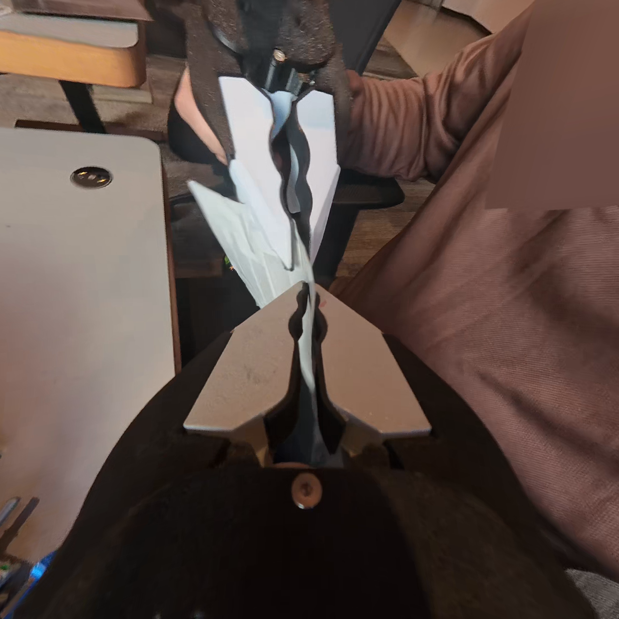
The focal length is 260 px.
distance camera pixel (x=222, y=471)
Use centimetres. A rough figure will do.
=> Its depth is about 5 centimetres.
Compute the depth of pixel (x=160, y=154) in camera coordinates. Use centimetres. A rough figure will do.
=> About 31 centimetres from the camera.
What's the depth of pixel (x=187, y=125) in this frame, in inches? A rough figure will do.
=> Looks like 27 inches.
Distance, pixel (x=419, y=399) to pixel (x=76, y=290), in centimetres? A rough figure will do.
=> Roughly 26 centimetres in a straight line.
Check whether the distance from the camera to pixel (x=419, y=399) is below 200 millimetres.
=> yep
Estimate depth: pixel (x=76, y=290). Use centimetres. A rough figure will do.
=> 21 centimetres, roughly.
